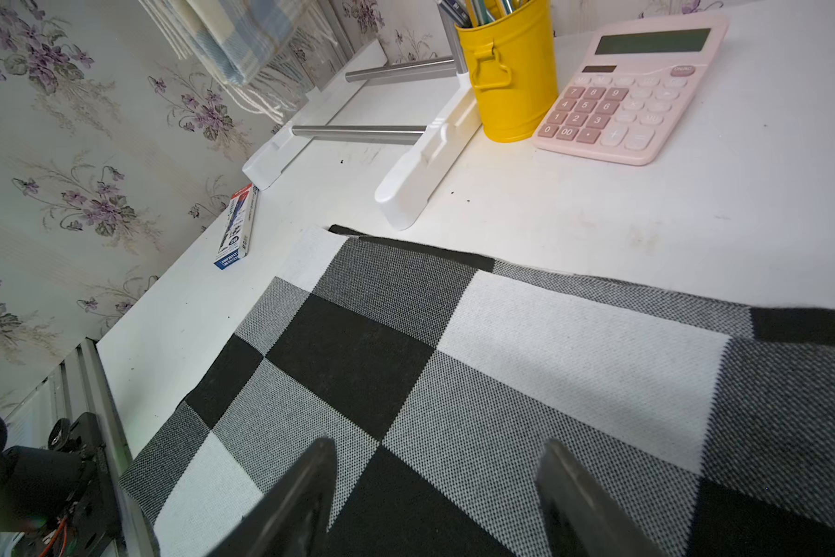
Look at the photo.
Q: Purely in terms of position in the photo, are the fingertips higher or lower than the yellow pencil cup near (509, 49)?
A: lower
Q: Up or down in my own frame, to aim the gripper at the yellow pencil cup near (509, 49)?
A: up
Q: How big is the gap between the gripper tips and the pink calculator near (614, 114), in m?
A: 0.329
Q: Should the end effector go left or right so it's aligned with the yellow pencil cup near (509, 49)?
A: right
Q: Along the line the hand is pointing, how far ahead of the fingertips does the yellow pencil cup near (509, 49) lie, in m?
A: 0.286
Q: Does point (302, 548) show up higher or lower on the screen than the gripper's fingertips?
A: lower
